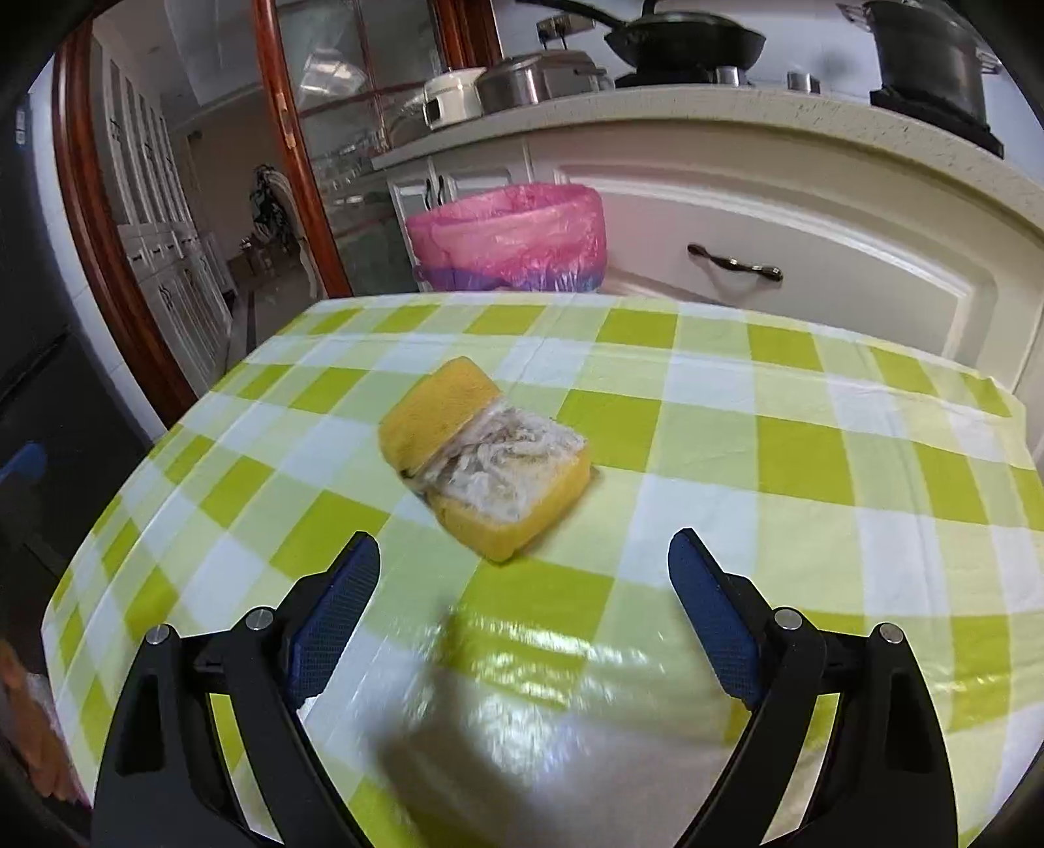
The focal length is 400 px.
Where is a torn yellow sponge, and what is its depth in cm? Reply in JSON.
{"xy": [447, 398], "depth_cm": 15.2}
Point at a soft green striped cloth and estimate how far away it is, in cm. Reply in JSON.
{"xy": [541, 699], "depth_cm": 12.0}
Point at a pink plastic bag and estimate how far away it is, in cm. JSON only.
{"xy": [538, 237], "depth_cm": 38.0}
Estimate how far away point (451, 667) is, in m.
0.13
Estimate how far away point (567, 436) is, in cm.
17.4
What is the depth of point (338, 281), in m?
1.27
